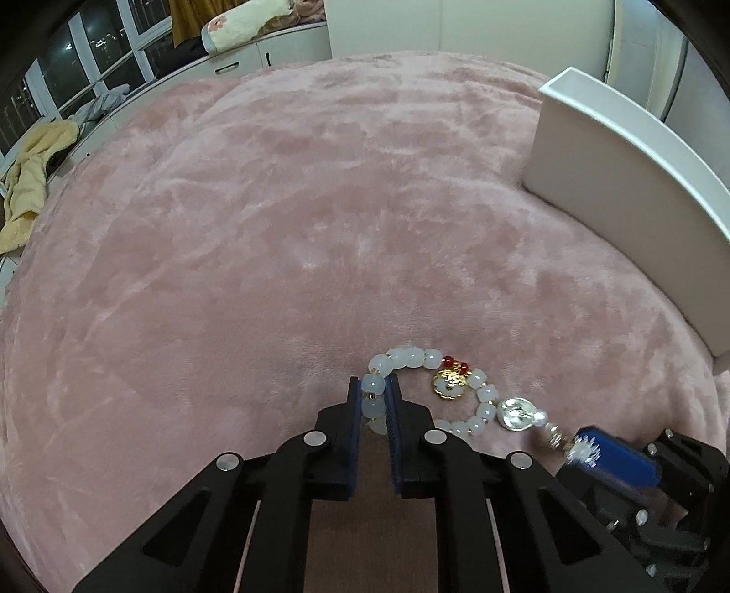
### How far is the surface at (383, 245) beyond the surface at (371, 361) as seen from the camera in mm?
28

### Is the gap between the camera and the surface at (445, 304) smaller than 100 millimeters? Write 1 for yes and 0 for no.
0

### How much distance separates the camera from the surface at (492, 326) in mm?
142

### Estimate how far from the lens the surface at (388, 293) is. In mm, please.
151

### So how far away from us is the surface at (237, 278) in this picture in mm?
158

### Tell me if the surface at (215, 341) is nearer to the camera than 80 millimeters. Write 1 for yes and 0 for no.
0

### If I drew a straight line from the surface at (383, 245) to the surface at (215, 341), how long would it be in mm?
113

